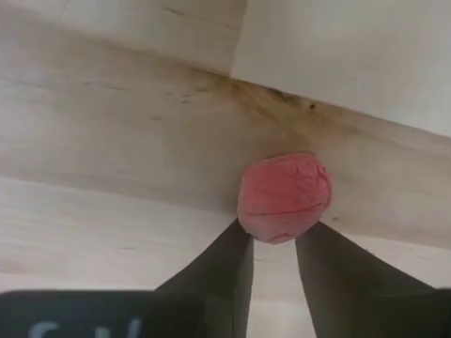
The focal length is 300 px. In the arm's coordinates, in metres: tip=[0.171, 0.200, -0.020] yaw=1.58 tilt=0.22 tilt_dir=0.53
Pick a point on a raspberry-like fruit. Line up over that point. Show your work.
Raspberry-like fruit: at (284, 198)
Spot straight below the gripper: (278, 222)
Gap right in the image ≈ -0.005 m
Gap up in the image ≈ 0.027 m
Image right, in the arm's axes = (cos(yaw), sin(yaw)) = (cos(1.58), sin(1.58)) = (-0.009, 1.000)
Image up, in the arm's axes = (-sin(yaw), cos(yaw)) = (-1.000, -0.009)
Move = gap right × image right + gap up × image up = -0.005 × (-0.009, 1.000) + 0.027 × (-1.000, -0.009) = (-0.027, -0.005) m
Target = tip + move = (0.171, 0.200) + (-0.027, -0.005) = (0.144, 0.195) m
Length of the move = √((-0.027)² + (-0.005)²) = 0.027 m
Lined up before the move (within 0.02 m)? 0.027 ≥ 0.02, so no
